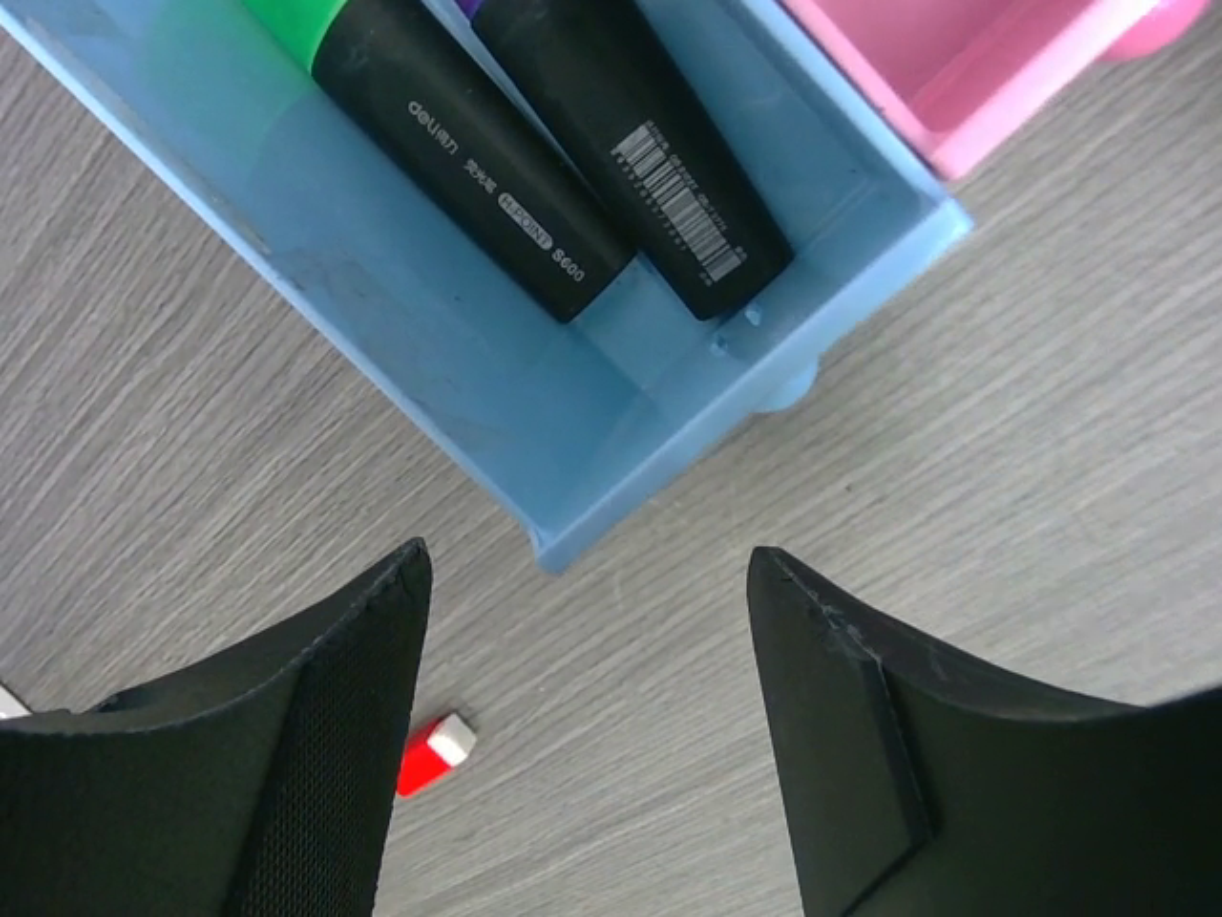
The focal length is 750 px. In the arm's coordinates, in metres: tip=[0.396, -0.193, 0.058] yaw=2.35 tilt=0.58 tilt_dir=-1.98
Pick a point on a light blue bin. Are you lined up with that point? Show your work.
Light blue bin: at (575, 421)
Spot straight below the gripper: (637, 480)
Offset right in the image ≈ -0.004 m
Offset up in the image ≈ 0.027 m
Image right, in the arm's axes = (cos(yaw), sin(yaw)) = (cos(2.35), sin(2.35)) = (-0.703, 0.711)
Image up, in the arm's axes = (-sin(yaw), cos(yaw)) = (-0.711, -0.703)
Move = offset right × image right + offset up × image up = -0.004 × (-0.703, 0.711) + 0.027 × (-0.711, -0.703) = (-0.016, -0.022) m
New position = tip + move = (0.396, -0.193) + (-0.016, -0.022) = (0.380, -0.215) m
Length of the move = √((-0.016)² + (-0.022)²) = 0.027 m
Lined up (within 0.02 m)? 0.027 ≥ 0.02, so no
